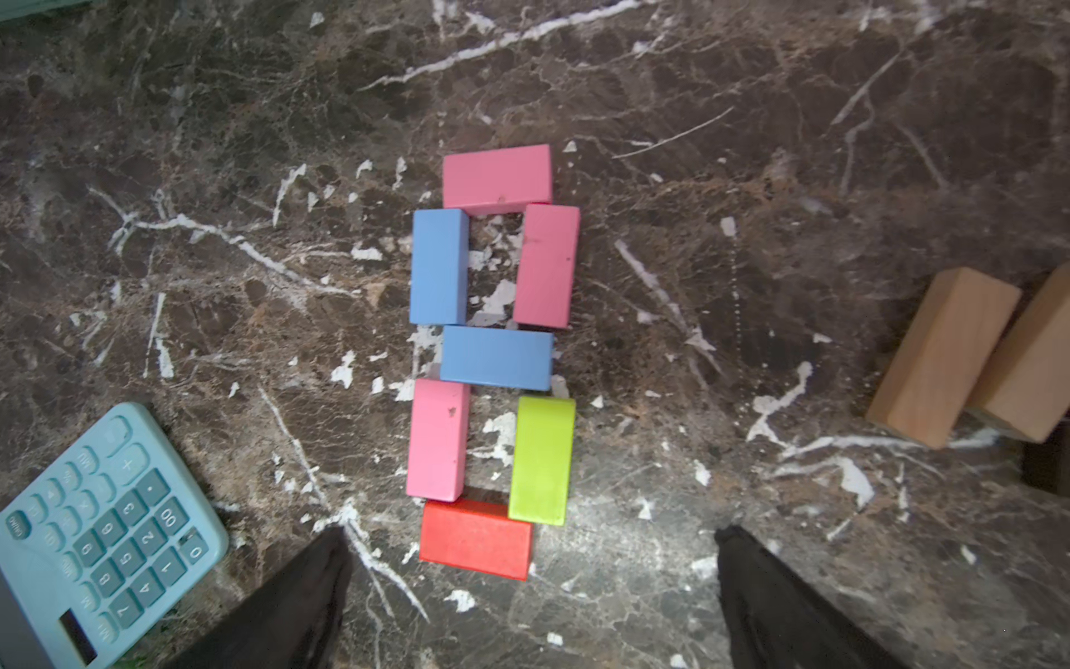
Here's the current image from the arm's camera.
Input: After rotating the image 360 degrees, does the bare wood block near (967, 305) appear to the left of the red block near (470, 535)?
Output: No
Input: Would the green block near (540, 456) have to move rightward in the image to sit directly above or below the bare wood block near (967, 305)?
Output: Yes
